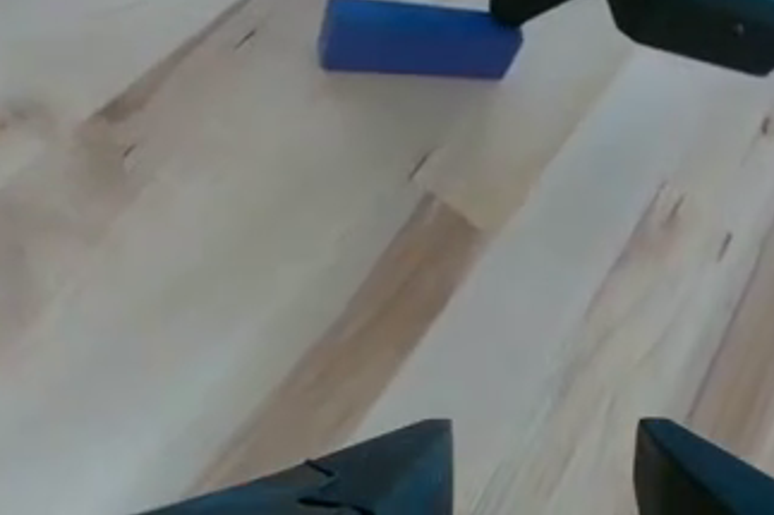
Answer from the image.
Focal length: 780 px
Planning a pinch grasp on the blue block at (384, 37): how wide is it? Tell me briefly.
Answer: The estimated width of the blue block at (384, 37) is 2.5 cm.
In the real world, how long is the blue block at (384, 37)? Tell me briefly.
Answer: The actual length of the blue block at (384, 37) is close to 7.8 cm.
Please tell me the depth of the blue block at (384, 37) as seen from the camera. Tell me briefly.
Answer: The distance between the lens and the blue block at (384, 37) is 28.8 cm.
